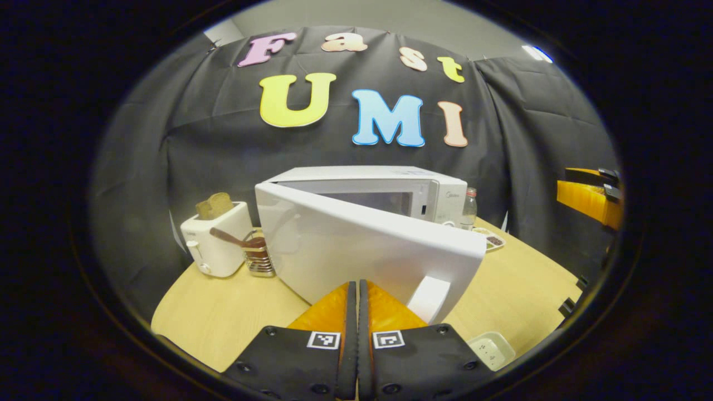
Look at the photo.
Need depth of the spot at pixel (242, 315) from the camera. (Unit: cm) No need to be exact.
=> Maybe 24cm.
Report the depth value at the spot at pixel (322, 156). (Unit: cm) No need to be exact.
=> 74cm from the camera.
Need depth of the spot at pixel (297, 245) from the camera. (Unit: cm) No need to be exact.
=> The spot at pixel (297, 245) sits about 24cm away.
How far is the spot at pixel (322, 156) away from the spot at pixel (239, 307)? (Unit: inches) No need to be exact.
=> Around 27in.
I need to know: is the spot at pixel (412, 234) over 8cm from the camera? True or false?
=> true
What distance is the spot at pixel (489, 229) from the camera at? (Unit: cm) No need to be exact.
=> Looks like 63cm.
